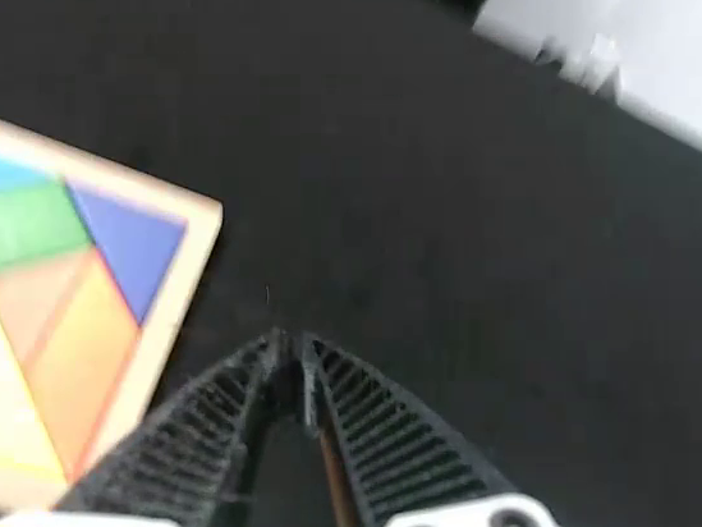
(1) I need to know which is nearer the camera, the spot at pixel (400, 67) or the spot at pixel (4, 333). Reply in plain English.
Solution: The spot at pixel (4, 333), it seems.
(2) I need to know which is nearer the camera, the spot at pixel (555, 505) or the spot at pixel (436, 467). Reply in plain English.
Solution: The spot at pixel (436, 467), it seems.
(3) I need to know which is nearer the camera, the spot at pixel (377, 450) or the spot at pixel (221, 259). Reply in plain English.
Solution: The spot at pixel (377, 450), it seems.
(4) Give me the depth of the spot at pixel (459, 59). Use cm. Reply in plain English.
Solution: It's roughly 36.4 cm from the lens.
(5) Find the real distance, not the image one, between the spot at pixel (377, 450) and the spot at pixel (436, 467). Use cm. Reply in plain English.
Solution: It's about 0.9 cm.
